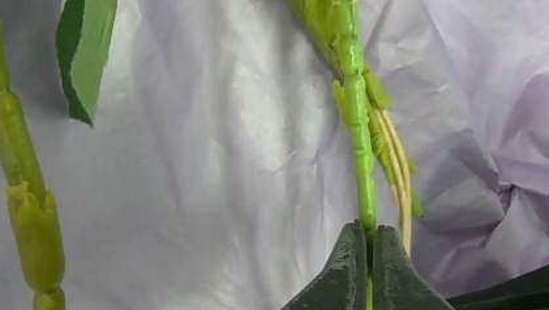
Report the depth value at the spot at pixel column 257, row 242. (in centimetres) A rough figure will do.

17

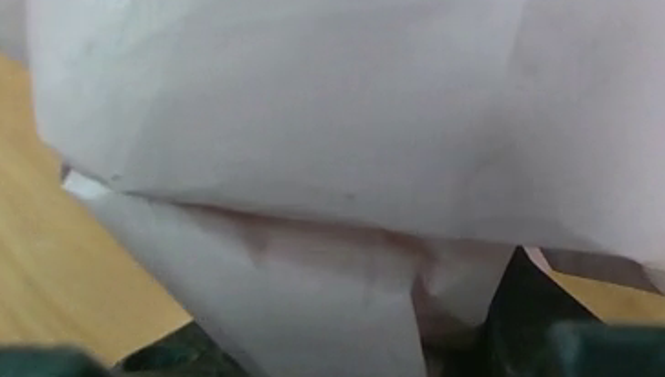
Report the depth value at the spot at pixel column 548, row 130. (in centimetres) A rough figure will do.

6

